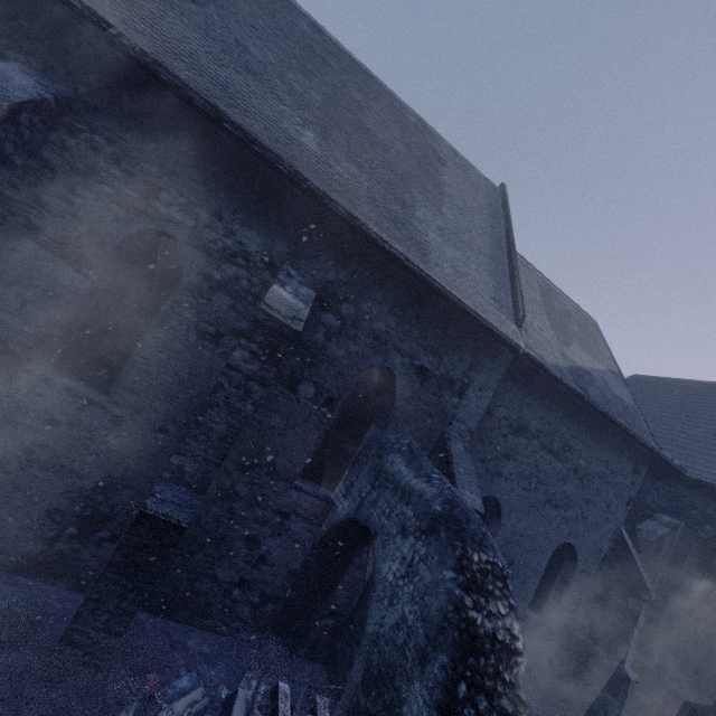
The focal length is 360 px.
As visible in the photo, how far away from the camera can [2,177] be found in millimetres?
4770

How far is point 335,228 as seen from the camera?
6.37 metres

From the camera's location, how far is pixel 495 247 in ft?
31.2

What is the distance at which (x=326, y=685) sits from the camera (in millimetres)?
6266

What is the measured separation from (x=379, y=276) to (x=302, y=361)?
2.14m

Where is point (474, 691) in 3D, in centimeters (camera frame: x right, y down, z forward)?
(93, 265, 284)

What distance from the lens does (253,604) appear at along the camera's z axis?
20.4ft

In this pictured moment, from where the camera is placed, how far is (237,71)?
255 inches

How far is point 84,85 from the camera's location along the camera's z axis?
16.7 feet

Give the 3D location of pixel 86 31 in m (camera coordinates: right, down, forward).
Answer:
(-3.85, -4.63, 5.08)

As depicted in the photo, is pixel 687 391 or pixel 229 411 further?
pixel 687 391

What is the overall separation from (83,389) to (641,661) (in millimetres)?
14471

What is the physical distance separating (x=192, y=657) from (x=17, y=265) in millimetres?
6206

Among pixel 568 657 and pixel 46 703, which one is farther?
pixel 568 657

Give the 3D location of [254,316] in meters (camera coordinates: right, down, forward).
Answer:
(-1.43, -0.58, 4.93)

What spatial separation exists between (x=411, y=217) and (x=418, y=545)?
6247 mm

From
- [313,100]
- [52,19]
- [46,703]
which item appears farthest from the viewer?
[313,100]

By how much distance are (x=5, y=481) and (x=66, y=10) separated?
6.54m

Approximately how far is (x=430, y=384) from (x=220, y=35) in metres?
7.75

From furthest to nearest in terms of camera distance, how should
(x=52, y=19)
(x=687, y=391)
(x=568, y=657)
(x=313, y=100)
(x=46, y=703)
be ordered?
(x=687, y=391) → (x=568, y=657) → (x=313, y=100) → (x=52, y=19) → (x=46, y=703)

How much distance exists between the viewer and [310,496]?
21.1ft

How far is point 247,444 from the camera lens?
6.05 meters

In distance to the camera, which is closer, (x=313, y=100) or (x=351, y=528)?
(x=351, y=528)
